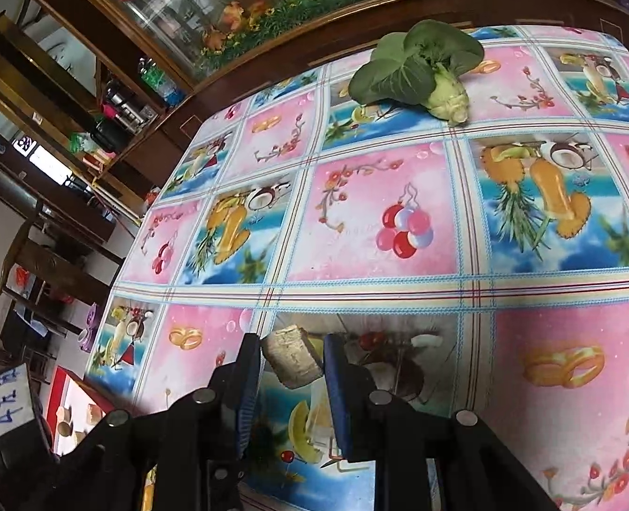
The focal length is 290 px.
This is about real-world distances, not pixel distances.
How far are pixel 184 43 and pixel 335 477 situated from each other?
1539 millimetres

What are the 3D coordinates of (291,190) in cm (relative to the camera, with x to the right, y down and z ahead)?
(-2.2, -6.4, 27.8)

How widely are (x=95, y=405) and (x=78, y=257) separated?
4.44m

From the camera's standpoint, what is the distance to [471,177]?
187 millimetres

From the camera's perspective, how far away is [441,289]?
15.9cm

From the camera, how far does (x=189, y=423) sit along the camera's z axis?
0.207 feet

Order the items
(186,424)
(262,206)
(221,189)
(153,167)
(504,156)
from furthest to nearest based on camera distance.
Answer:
(153,167), (221,189), (262,206), (504,156), (186,424)

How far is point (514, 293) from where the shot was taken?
0.442ft

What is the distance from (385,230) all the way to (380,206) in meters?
0.02

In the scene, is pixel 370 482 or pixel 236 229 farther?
pixel 236 229

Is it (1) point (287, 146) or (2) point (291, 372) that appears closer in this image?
(2) point (291, 372)

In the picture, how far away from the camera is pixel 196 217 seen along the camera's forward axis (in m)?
0.35

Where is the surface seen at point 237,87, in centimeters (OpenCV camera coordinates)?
(-33.0, -76.2, 111.5)

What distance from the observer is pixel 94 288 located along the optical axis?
960 mm

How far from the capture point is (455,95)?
196mm

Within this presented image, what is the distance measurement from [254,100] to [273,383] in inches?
17.31

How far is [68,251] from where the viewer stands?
3095 millimetres

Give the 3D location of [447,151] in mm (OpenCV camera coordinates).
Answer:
(110, -86, 210)

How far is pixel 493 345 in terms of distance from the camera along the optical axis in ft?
0.42

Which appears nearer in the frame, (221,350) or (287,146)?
(221,350)

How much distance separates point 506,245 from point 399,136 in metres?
0.15

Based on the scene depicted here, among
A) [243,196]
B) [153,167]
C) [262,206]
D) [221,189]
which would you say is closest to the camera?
[262,206]

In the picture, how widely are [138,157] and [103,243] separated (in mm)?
2528
